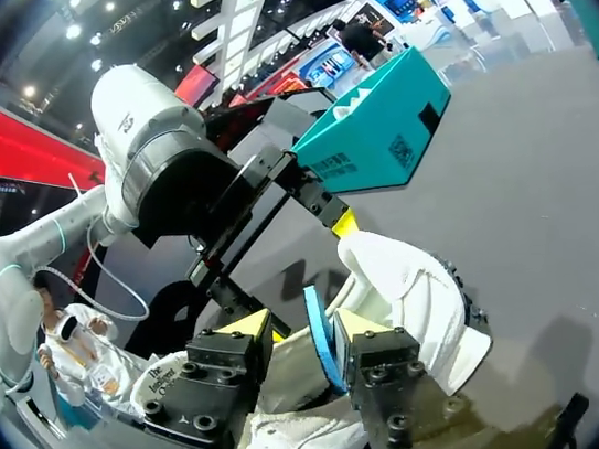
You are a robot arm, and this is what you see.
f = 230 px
- pixel (166, 245) camera distance: 2265 millimetres
- pixel (384, 161) range from camera: 332 millimetres
- Distance (pixel (215, 269), pixel (278, 36)): 8685 millimetres
- pixel (278, 36) depth (from camera): 6031 millimetres
- line length pixel (138, 162) to pixel (166, 245): 2570 millimetres
- depth at pixel (376, 121): 309 millimetres
- foreground pick, pixel (138, 162) vs pixel (215, 269): pixel (138, 162)
- pixel (410, 64) camera range: 337 millimetres
